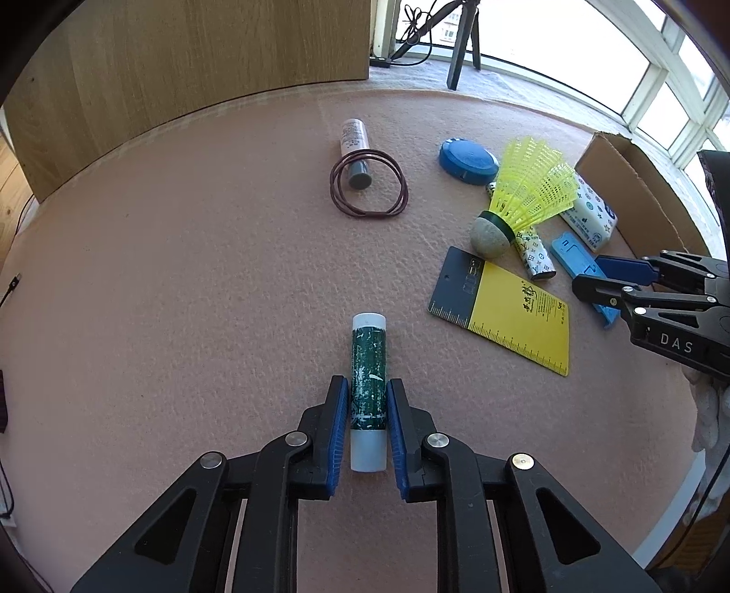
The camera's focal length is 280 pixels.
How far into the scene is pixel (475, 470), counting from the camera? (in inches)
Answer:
2.5 inches
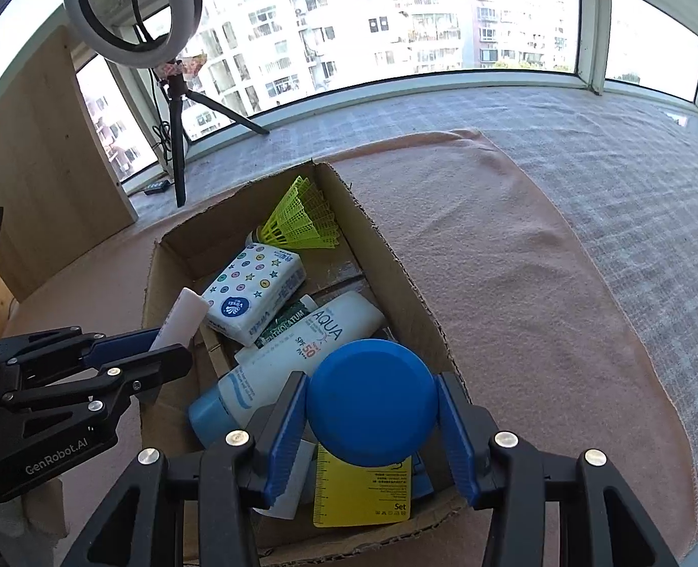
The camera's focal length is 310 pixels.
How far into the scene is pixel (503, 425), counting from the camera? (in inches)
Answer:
6.2 inches
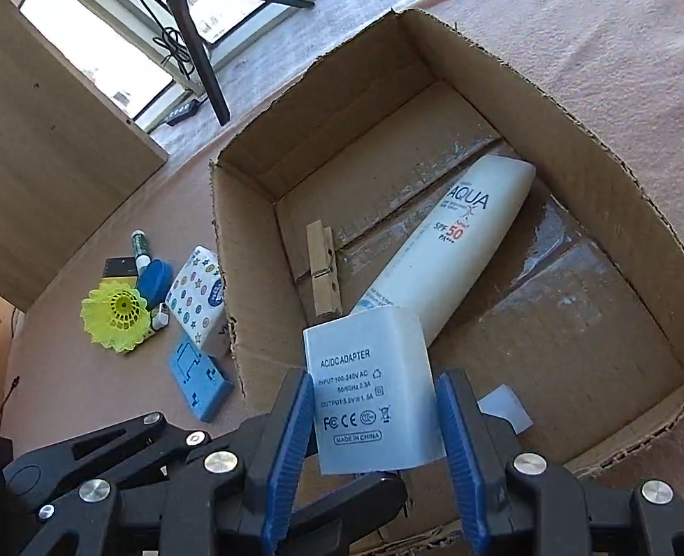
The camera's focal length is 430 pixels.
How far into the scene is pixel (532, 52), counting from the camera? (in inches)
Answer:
9.5 inches
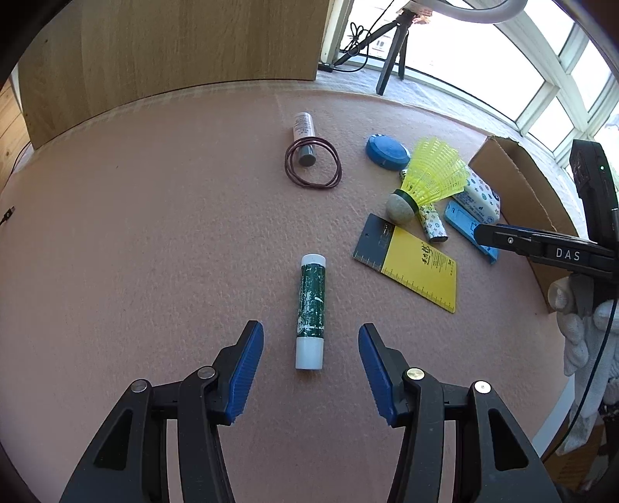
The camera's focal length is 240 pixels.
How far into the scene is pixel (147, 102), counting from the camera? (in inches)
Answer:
8.9 inches
